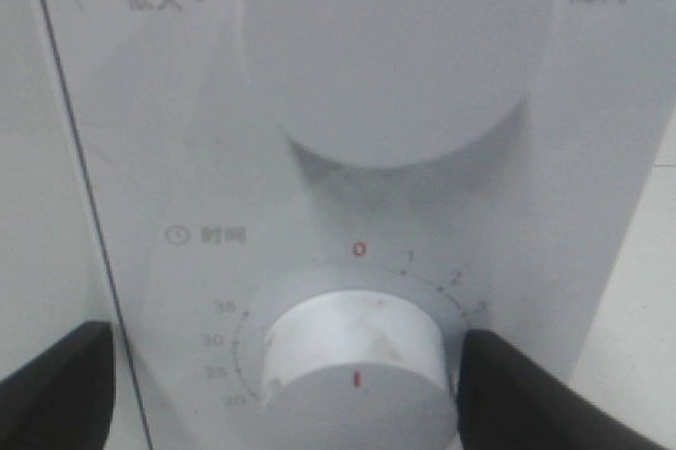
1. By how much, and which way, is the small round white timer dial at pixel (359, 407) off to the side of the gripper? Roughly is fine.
right by 1 cm
